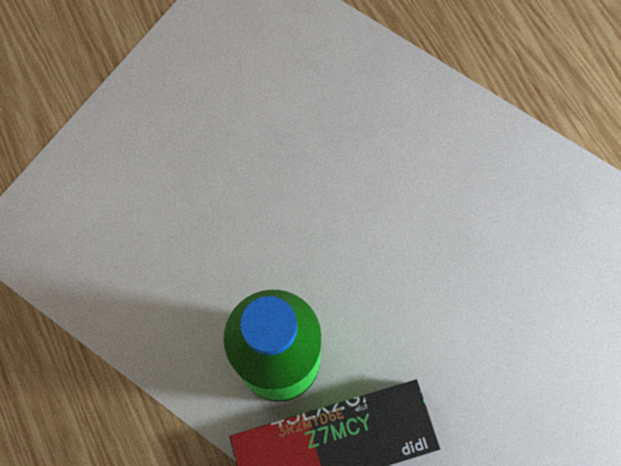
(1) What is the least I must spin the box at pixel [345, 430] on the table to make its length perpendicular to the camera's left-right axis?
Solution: 74 deg
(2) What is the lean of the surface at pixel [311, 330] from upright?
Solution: 30 deg
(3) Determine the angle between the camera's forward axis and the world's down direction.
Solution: 18 deg
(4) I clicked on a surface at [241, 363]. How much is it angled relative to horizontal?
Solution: 60 deg
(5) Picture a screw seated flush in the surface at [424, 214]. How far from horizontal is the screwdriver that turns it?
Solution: 90 deg
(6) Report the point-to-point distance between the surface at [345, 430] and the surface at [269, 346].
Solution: 5.1 inches
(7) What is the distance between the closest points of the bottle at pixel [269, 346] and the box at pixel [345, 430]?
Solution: 0.5 inches
